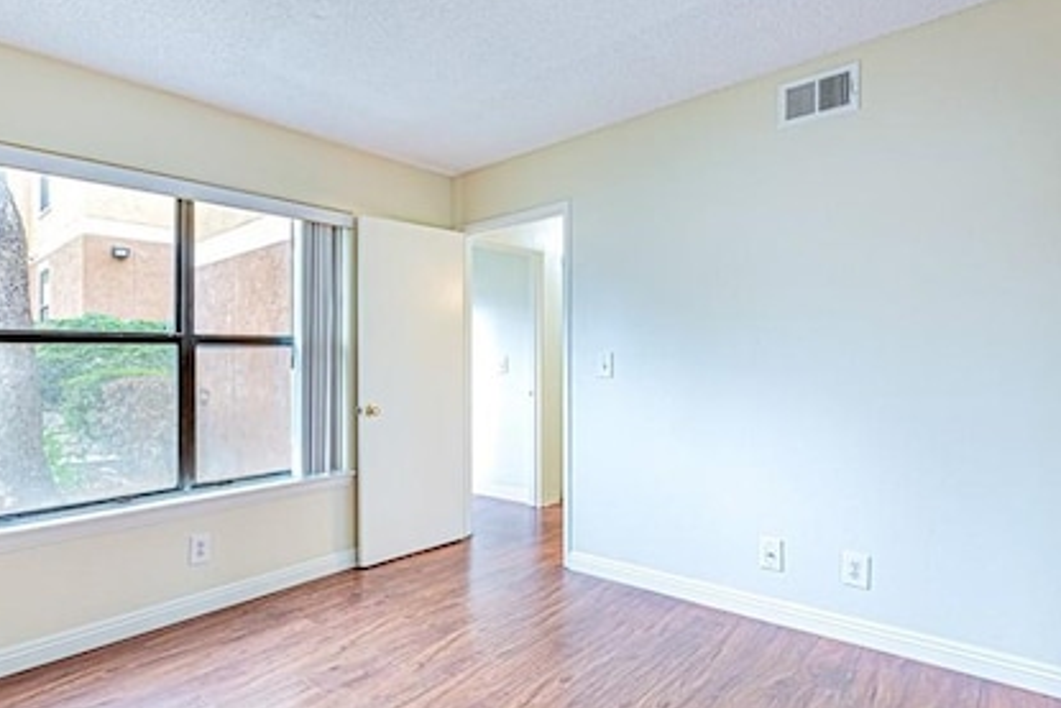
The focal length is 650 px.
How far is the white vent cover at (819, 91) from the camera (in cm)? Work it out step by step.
Endpoints: (779, 108), (859, 84)
True size ~ 33.9 cm
Apparent size = sqrt((859 - 779)**2 + (108 - 84)**2) = 84 px
Distance from the camera = focal length * true size / apparent size = 650 * 33.9 / 84 = 262.3 cm
